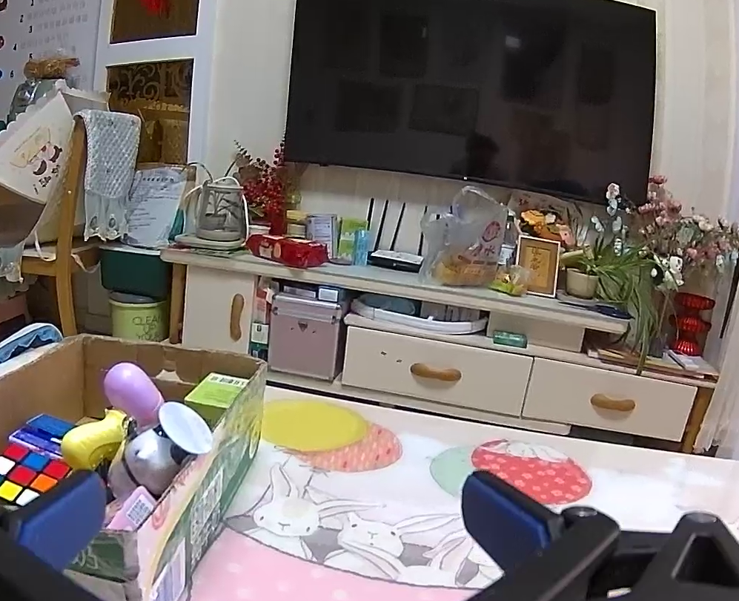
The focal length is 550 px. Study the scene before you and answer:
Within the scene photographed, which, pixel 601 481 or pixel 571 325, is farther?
pixel 571 325

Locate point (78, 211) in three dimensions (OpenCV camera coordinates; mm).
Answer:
(-861, -285, 1477)

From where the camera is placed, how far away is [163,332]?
66.48 inches

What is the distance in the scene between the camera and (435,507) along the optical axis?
1.516 feet

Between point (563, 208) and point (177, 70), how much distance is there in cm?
137.4

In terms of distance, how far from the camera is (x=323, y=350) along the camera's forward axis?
1515mm

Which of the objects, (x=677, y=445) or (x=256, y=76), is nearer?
(x=677, y=445)

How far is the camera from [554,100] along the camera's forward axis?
154.0 centimetres

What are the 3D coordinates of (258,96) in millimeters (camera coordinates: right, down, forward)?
(-351, -682, 1725)

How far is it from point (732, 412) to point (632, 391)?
1.120 ft

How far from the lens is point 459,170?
1.635 meters

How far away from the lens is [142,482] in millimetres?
305

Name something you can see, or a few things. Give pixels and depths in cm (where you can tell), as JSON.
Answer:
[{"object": "cube", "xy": [23, 475], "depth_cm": 32.2}, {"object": "box", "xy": [208, 494]}]

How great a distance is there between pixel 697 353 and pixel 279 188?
1437 mm

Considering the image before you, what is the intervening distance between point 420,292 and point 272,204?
559 millimetres

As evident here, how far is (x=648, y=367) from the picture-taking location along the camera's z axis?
55.46 inches

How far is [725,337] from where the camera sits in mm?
1414
